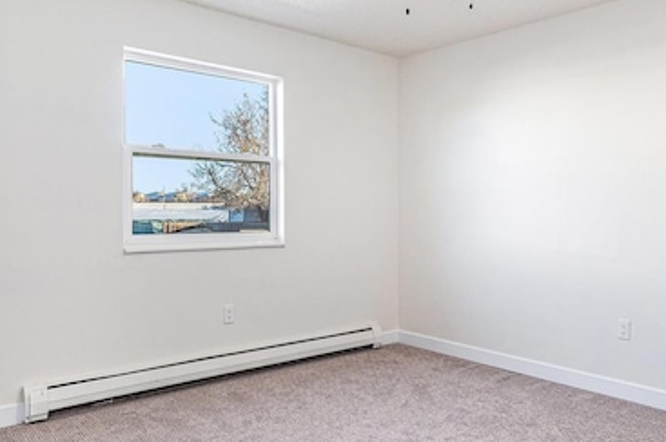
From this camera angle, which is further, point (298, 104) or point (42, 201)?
point (298, 104)

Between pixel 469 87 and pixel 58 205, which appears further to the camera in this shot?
pixel 469 87

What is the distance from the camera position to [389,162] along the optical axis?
16.4 ft

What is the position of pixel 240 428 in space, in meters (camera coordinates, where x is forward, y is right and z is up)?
(3.16, -0.47, -1.08)

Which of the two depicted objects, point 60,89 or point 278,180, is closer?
point 60,89

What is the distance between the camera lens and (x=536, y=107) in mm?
3953

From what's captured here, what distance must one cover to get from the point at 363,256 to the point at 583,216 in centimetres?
183

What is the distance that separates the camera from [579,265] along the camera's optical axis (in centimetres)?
369

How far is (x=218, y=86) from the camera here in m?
4.17

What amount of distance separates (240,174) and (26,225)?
1411 mm

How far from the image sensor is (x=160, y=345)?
3820 mm

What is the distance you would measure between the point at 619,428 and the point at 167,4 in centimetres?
364

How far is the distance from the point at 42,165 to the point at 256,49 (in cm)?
161

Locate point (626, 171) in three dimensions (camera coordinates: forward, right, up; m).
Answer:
(3.43, 1.82, 0.31)

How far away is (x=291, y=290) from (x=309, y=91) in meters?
1.52

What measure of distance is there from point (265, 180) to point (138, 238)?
1.01m

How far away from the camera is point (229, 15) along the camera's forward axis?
4.05 metres

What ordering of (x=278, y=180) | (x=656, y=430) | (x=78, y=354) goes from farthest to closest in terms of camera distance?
(x=278, y=180) > (x=78, y=354) > (x=656, y=430)

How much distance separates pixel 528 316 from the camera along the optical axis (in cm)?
401

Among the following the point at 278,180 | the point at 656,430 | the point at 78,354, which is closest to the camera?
the point at 656,430

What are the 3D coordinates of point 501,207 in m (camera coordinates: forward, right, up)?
(4.20, 1.25, 0.10)

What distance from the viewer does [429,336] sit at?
4.80m

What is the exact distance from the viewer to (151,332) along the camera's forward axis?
378 centimetres
